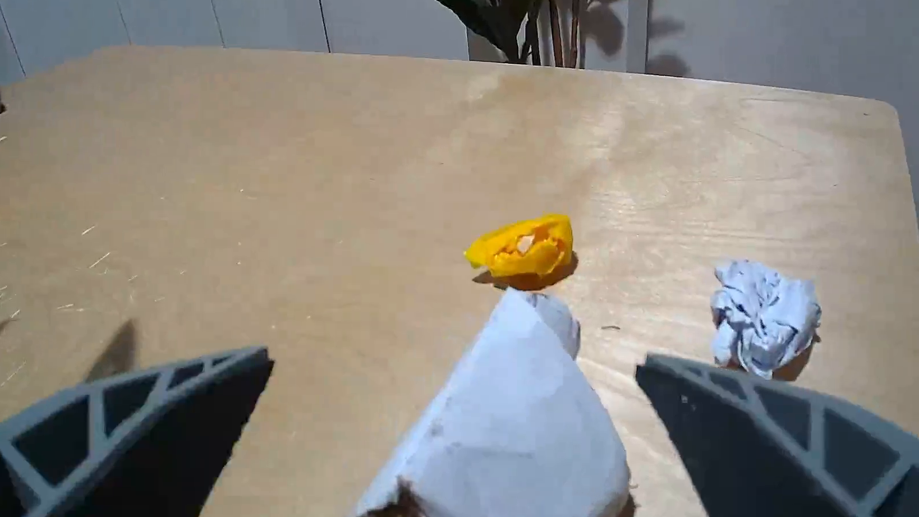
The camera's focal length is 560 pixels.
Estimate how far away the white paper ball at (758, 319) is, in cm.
20.7
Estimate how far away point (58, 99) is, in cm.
71.4
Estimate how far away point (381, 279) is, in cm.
28.4
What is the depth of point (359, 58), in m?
0.664
